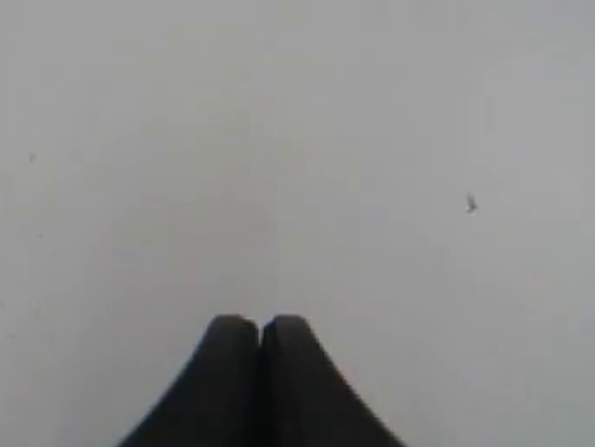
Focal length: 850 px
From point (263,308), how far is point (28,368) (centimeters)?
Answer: The actual distance between point (263,308) and point (28,368) is close to 10.1 cm.
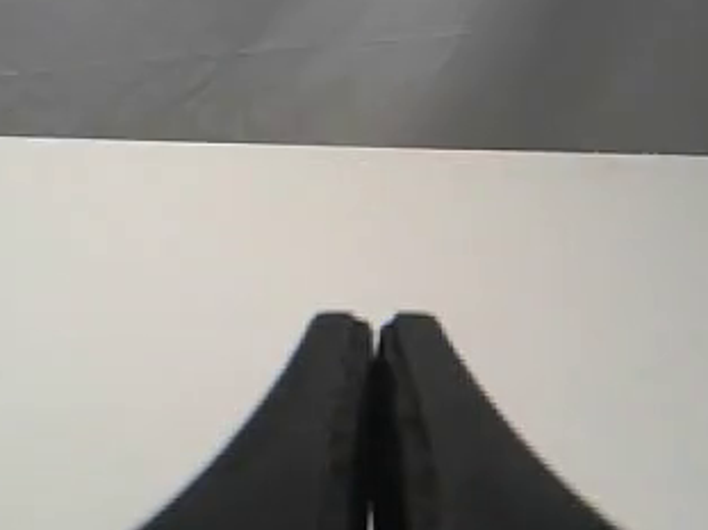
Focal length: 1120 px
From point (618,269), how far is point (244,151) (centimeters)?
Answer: The actual distance between point (618,269) and point (244,151) is close to 24.2 cm.
